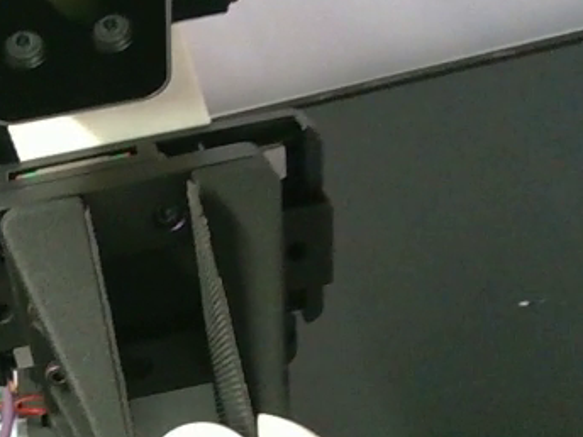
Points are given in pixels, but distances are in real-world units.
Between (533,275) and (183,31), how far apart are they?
0.40 m

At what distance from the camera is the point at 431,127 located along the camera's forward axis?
0.74m

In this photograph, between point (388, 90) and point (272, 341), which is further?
point (388, 90)

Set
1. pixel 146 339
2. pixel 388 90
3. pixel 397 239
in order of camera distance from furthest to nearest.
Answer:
pixel 388 90 → pixel 397 239 → pixel 146 339

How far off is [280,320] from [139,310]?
3.8 centimetres

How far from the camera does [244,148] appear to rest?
0.17 meters

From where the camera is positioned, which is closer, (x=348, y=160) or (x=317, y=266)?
(x=317, y=266)

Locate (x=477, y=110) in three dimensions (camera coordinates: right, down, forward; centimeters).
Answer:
(16.7, -10.0, 75.2)

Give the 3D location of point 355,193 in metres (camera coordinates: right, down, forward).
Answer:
(0.052, -0.021, 0.686)

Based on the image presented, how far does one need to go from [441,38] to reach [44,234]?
2.487ft

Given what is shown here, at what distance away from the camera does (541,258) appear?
63.1 cm

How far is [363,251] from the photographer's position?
0.64m

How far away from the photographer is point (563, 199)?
0.67 m

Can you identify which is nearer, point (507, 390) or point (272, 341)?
point (272, 341)

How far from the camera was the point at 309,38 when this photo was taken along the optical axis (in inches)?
31.74

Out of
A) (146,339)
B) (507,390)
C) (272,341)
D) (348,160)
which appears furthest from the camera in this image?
(348,160)

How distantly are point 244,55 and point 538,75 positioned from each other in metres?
0.28

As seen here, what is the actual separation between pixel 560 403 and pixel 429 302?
11.3 centimetres

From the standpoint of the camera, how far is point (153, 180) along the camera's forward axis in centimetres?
16.6

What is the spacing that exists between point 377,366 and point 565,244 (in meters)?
0.19

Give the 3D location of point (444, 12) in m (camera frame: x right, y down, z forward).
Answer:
(0.154, -0.215, 0.836)

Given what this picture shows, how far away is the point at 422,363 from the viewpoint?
0.57 metres

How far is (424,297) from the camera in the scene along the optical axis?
0.61 meters
